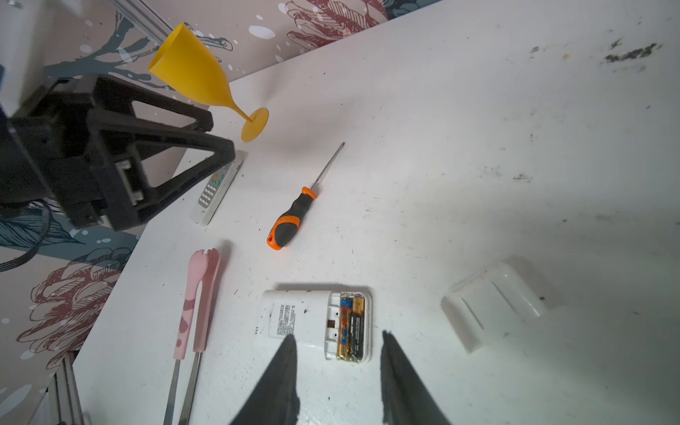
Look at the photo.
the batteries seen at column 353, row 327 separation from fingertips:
11.5 centimetres
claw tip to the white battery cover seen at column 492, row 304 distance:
13.0 centimetres
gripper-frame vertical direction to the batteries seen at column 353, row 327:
down
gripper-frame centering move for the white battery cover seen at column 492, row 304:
10.9 centimetres right, 4.3 centimetres down
